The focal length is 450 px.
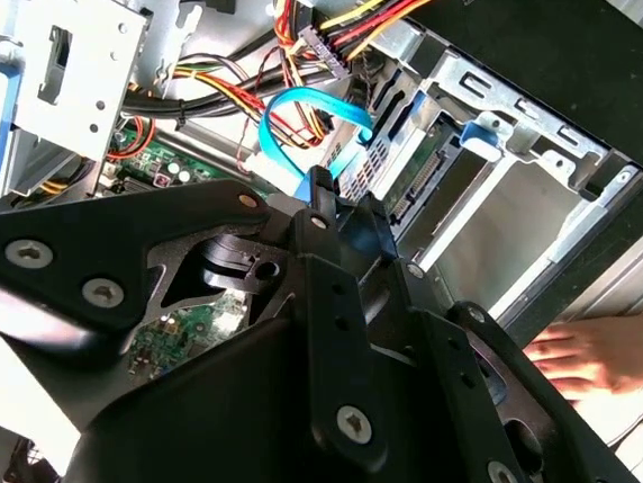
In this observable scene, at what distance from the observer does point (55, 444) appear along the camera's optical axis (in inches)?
2.52

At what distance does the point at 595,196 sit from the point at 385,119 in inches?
4.45

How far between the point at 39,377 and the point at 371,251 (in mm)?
96

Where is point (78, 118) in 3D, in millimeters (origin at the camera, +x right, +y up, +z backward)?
(-94, 47, -168)

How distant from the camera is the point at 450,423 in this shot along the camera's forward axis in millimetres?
76

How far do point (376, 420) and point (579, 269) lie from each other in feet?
0.569

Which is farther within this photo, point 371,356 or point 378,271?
point 378,271

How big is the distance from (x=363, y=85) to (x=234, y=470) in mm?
271

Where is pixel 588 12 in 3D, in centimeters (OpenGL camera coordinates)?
(8.8, 7.6, -14.7)

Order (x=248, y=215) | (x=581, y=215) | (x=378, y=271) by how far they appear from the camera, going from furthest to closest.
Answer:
(x=581, y=215) > (x=378, y=271) > (x=248, y=215)

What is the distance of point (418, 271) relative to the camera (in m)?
0.127

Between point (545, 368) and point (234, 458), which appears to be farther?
point (545, 368)

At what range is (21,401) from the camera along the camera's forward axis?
0.067 meters

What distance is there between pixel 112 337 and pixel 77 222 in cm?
2.6

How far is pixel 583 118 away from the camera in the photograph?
6.53 inches

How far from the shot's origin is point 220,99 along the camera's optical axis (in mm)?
278

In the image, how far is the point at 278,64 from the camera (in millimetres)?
254

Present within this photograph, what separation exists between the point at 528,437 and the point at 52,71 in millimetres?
193

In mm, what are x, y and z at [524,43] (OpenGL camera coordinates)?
(69, 67, -151)

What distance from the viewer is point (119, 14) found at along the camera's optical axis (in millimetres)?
150

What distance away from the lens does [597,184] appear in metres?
0.186

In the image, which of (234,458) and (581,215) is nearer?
(234,458)

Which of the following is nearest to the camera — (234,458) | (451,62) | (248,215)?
(234,458)
